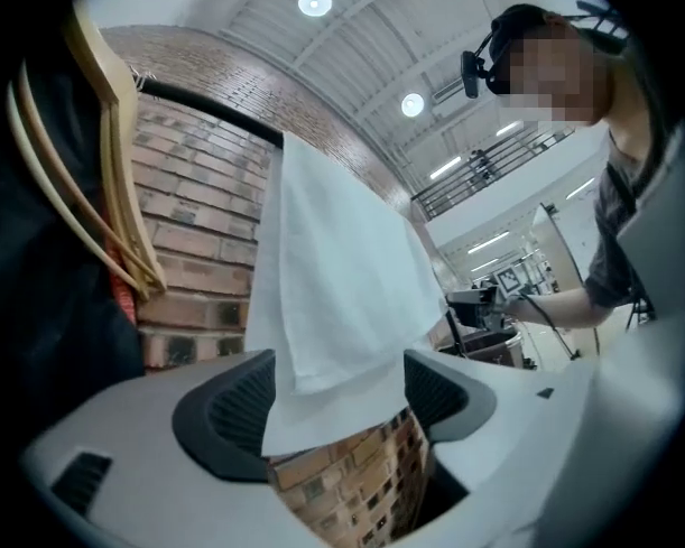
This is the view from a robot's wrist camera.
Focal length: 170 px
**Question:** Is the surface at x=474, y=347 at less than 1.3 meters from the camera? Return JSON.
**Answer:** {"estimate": true}

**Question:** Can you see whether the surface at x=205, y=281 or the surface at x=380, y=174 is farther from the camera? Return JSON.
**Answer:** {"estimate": "surface at x=380, y=174"}

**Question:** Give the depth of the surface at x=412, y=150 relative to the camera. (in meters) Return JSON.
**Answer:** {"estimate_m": 4.33}

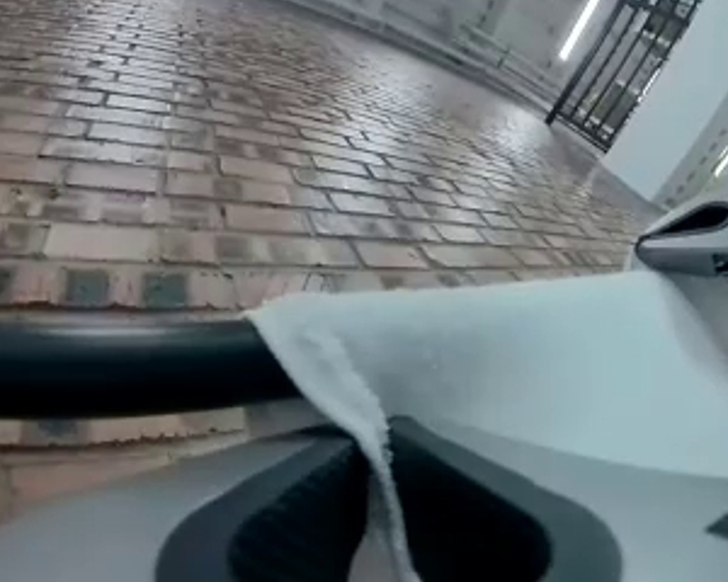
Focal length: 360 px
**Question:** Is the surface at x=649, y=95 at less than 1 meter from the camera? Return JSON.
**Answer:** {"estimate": false}

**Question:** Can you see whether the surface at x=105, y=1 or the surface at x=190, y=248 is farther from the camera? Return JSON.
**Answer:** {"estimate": "surface at x=105, y=1"}

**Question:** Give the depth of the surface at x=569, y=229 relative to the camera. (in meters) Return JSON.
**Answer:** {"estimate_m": 0.98}

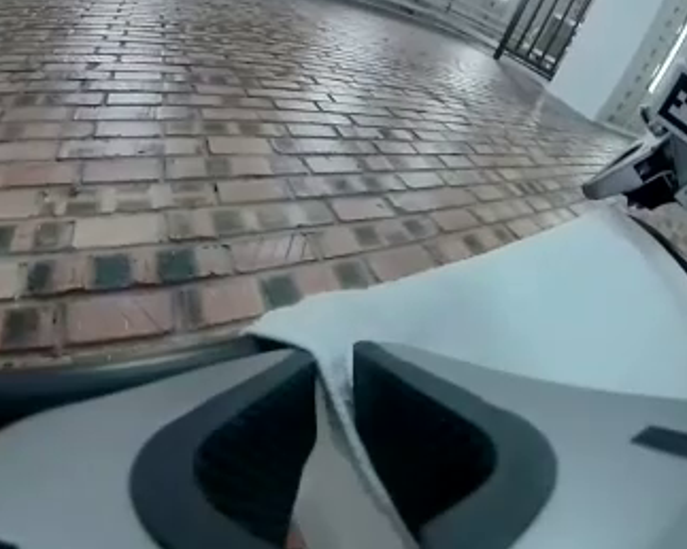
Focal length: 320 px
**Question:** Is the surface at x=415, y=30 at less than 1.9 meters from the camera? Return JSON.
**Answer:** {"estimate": false}

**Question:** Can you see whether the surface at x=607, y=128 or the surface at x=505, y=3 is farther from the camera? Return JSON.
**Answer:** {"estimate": "surface at x=505, y=3"}

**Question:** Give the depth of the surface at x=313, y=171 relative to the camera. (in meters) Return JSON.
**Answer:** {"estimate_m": 0.55}

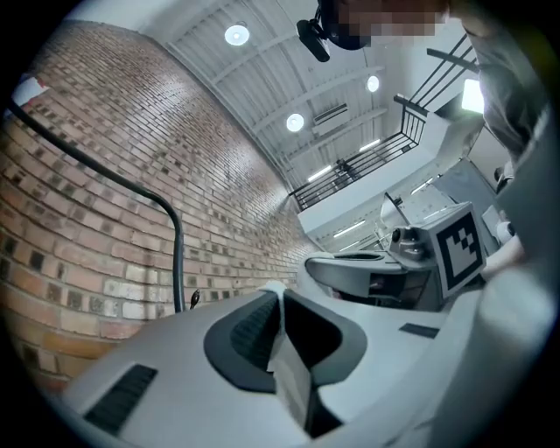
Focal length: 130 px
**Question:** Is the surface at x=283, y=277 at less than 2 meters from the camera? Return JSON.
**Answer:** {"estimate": true}

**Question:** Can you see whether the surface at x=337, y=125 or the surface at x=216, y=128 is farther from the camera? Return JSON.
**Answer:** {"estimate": "surface at x=337, y=125"}

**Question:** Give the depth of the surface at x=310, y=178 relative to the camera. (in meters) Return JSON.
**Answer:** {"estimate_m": 6.25}

